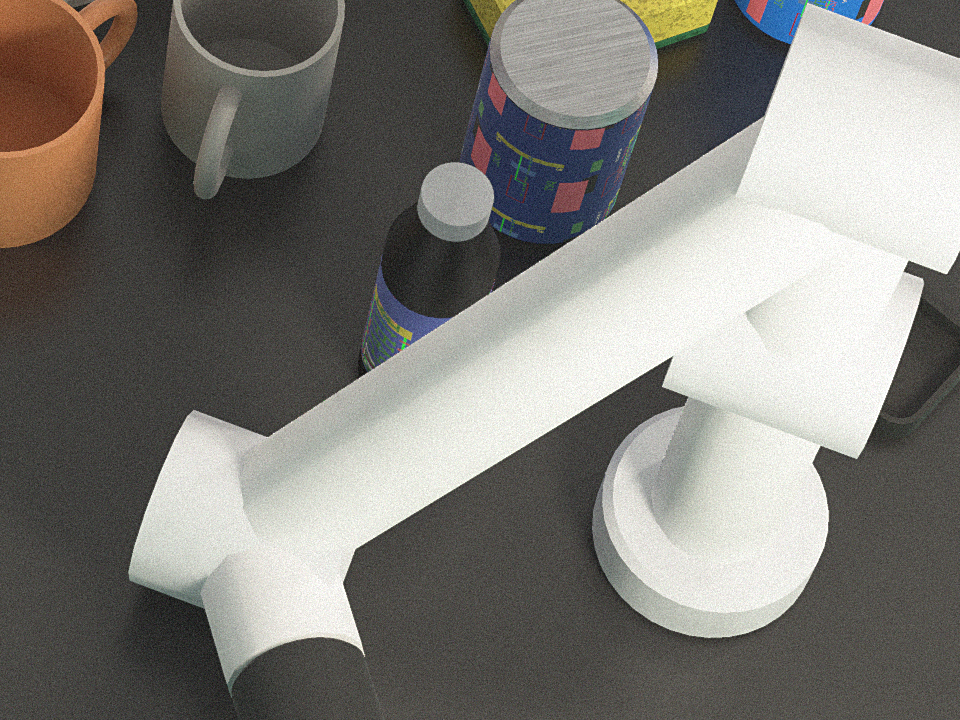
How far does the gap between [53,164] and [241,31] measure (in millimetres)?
147

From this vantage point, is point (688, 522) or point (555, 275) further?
point (688, 522)

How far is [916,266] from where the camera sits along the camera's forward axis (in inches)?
70.46

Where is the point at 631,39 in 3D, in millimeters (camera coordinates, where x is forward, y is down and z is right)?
(1694, -139, 66)

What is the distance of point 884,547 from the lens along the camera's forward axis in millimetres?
1720

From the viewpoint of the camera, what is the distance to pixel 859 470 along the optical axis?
173.6cm

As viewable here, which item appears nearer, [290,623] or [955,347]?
[290,623]

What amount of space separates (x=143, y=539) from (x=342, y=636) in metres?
0.092

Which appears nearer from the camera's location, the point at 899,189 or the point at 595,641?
the point at 899,189

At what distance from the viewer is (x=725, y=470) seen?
5.229ft

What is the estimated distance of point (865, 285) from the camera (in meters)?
1.458

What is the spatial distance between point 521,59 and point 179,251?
0.182 metres

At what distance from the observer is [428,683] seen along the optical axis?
166.0 cm

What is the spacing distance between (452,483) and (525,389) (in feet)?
0.232

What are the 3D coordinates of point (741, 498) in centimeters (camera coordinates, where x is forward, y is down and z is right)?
(161.0, 5.7, 10.8)

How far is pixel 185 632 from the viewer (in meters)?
1.656

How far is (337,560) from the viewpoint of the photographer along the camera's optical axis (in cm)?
158.9
